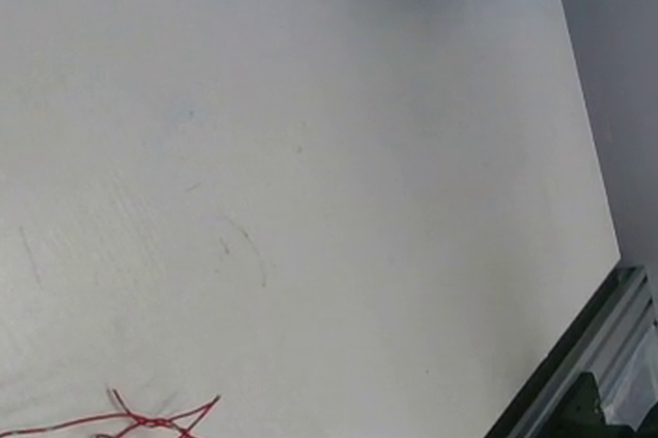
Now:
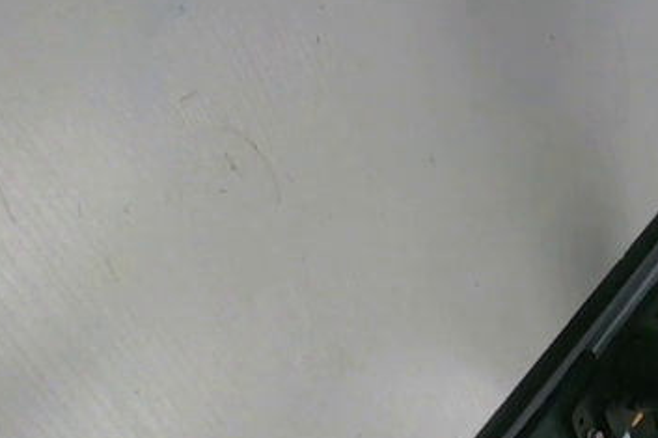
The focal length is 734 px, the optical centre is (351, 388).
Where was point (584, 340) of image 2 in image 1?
[516, 429]
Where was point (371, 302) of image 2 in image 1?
[338, 381]
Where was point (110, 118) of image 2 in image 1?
[127, 201]
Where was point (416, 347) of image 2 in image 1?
[376, 425]
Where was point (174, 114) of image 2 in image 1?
[180, 202]
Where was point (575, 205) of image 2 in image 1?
[506, 308]
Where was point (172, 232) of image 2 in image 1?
[173, 304]
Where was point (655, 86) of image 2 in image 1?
[567, 212]
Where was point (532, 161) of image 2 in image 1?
[471, 267]
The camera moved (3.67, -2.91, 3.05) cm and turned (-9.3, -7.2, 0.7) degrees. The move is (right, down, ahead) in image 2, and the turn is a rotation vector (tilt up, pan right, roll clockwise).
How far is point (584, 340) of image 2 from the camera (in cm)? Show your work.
In image 1: (516, 429)
Lens distortion: small
Without the rotation = (516, 429) rotated by (9.3, 7.2, -0.7) degrees = (617, 306)
Parallax in y = 306 - 340 = -34 px
Pixels from centre = 306 - 388 = -82 px
Depth = (focal length · move down - pixels from centre · move ahead) / parallax = (734 · (-2.91) - (-82) · 3.05) / (-34) = (-2135.94 - (-250.1)) / (-34) = -1885.84 / (-34) = 55.5 cm
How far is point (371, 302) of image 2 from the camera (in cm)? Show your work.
In image 1: (338, 381)
Lens distortion: small
Without the rotation = (338, 381) rotated by (9.3, 7.2, -0.7) degrees = (430, 260)
Parallax in x = 430 - 371 = 59 px
Pixels from centre = 430 - 351 = 79 px
Depth = (focal length · move right - pixels from centre · move ahead) / parallax = (734 · 3.67 - 79 · 3.05) / 59 = (2693.78 - 240.95) / 59 = 2452.83 / 59 = 41.6 cm
